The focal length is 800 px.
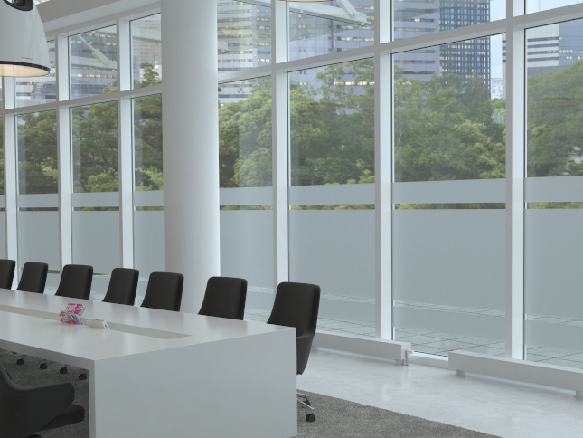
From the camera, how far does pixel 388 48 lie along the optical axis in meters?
8.05

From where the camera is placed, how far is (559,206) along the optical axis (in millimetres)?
6786

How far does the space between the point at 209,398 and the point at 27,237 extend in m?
9.64

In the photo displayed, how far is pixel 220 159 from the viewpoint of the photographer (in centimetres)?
1032

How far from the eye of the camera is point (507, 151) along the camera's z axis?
23.0 feet

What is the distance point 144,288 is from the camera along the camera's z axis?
1153cm

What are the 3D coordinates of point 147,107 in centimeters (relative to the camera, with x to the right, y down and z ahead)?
(-199, -155, 1140)

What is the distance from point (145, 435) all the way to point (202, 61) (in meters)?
5.84

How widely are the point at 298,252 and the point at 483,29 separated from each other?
3404 mm

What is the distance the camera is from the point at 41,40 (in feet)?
30.0

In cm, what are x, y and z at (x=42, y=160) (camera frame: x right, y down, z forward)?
(-399, -93, 1329)

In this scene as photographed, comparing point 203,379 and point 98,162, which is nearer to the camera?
point 203,379

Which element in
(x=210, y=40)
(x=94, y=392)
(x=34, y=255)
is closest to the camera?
(x=94, y=392)

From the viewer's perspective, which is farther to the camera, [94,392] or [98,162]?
[98,162]

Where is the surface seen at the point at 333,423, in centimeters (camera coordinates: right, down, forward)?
(30, 145, 564)

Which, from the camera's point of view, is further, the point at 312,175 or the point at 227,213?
the point at 227,213

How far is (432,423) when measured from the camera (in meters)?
5.59

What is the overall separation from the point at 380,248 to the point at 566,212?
206 centimetres

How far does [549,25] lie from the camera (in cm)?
686

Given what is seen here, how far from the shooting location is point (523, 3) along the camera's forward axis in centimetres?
704

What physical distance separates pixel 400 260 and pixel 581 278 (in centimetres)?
204

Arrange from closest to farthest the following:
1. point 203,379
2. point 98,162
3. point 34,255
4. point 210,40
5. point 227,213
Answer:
point 203,379 < point 210,40 < point 227,213 < point 98,162 < point 34,255

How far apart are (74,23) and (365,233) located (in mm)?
6197
